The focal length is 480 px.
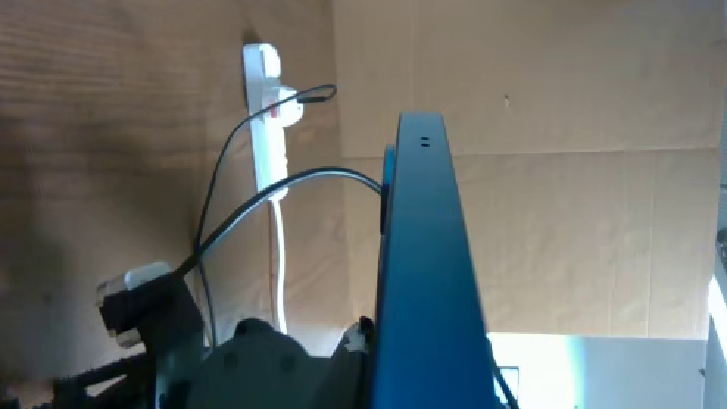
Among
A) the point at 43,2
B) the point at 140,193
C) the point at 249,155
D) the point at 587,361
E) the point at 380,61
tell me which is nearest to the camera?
the point at 43,2

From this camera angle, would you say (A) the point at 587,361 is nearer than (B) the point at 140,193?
No

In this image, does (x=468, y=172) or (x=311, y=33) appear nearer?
(x=311, y=33)

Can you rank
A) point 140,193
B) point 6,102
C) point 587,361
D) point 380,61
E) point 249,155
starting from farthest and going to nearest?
point 587,361 > point 380,61 > point 249,155 > point 140,193 > point 6,102

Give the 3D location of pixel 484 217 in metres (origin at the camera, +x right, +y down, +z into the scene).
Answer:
(0.263, 0.027, 1.017)

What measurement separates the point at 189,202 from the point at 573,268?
80.8cm

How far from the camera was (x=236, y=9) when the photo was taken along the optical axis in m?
0.609

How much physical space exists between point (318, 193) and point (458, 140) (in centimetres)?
31.6

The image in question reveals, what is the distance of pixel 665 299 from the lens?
3.164 ft

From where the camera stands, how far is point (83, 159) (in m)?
0.374

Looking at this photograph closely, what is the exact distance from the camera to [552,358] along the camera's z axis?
3474 mm

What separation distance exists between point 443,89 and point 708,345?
3.533 meters

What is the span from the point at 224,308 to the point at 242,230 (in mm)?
98

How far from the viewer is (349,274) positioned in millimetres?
1122

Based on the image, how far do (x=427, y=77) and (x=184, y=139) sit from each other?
611 millimetres

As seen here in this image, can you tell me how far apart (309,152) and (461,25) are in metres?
0.404

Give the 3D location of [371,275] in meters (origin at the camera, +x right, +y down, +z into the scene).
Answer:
(0.021, 0.163, 1.110)

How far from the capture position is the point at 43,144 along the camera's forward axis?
340 mm

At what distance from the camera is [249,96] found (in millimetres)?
629

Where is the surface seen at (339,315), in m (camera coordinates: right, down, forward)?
(-0.049, 0.236, 1.036)

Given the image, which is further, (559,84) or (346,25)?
(346,25)

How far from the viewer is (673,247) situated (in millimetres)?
937

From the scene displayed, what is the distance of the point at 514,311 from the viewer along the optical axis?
3.431ft
